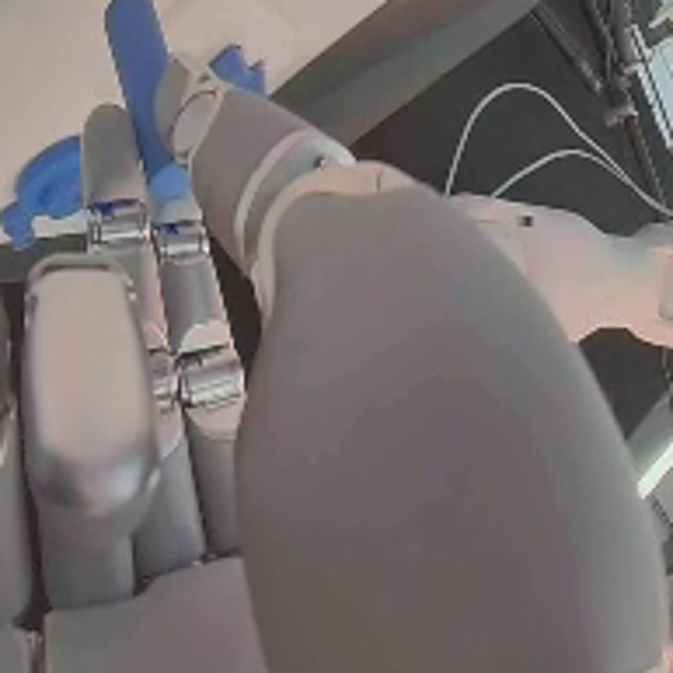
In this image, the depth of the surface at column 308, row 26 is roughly 11.1in.
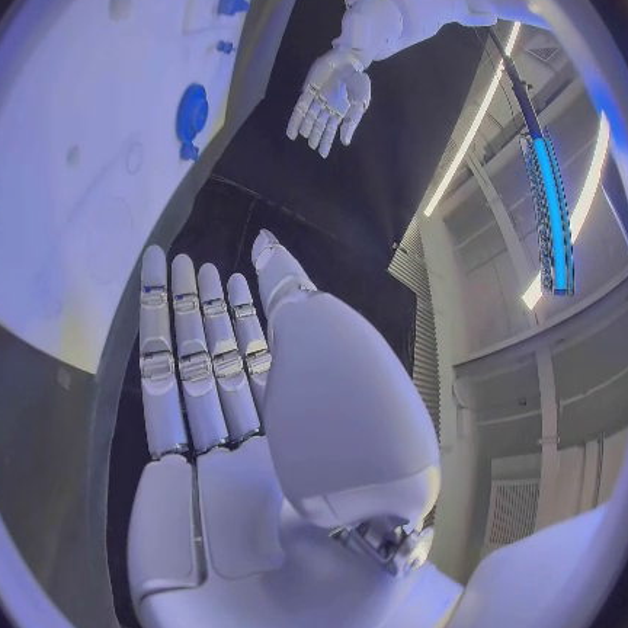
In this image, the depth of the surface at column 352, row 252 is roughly 42.2in.
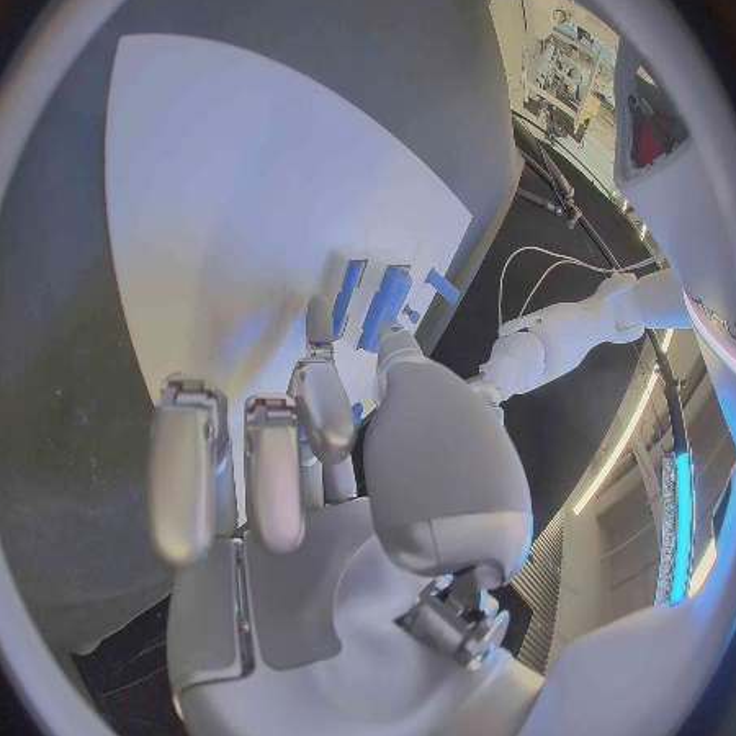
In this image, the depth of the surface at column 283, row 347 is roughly 5.6in.
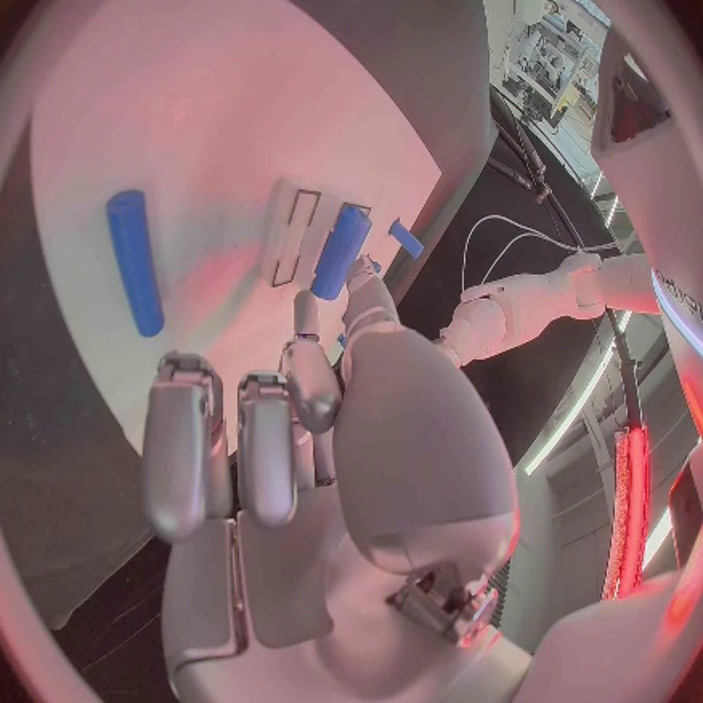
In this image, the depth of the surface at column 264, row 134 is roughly 2.9in.
